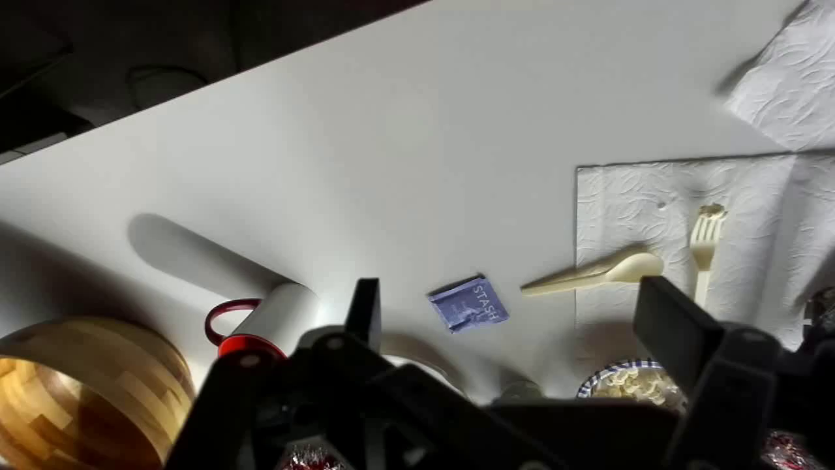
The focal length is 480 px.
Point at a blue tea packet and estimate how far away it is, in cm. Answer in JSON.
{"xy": [469, 304], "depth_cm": 55.9}
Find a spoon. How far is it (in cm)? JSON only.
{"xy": [597, 277], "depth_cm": 50.1}
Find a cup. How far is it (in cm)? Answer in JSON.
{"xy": [280, 320], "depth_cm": 53.5}
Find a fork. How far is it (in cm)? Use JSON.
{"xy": [704, 244], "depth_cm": 46.1}
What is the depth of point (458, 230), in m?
0.518
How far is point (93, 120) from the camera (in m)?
1.769
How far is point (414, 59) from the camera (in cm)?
43.7
